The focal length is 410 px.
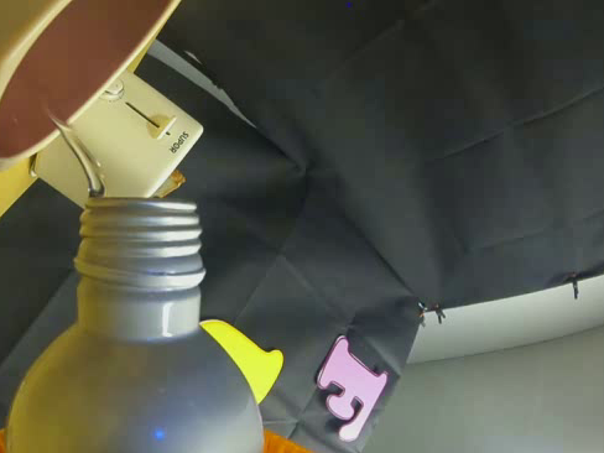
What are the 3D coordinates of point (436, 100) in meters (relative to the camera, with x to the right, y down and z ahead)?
(0.367, -0.351, 0.943)

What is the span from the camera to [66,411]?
6.4 cm

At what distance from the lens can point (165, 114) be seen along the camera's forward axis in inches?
17.16

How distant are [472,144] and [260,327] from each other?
780mm

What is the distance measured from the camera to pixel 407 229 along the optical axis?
4.274ft

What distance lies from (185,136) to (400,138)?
29.37 inches

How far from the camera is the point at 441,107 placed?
955 mm

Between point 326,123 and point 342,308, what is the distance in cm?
59.9

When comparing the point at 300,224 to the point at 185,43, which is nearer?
the point at 185,43

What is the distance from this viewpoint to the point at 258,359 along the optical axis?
3.012 ft

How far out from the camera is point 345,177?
1.193 meters

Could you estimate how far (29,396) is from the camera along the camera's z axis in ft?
0.224

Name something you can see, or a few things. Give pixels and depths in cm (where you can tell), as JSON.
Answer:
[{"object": "white box", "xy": [134, 142], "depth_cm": 40.4}, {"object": "pale floor", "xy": [573, 384]}, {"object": "dark cloth wall", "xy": [451, 112], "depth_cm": 95.6}, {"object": "bottle", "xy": [138, 396], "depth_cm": 7.0}]

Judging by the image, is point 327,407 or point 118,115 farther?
point 327,407

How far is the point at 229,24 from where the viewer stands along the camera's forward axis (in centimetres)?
87.1

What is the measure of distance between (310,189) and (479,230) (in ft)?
1.912

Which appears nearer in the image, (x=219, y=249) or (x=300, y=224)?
(x=219, y=249)

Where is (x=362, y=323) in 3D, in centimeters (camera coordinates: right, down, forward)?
(20.7, 33.8, 126.1)
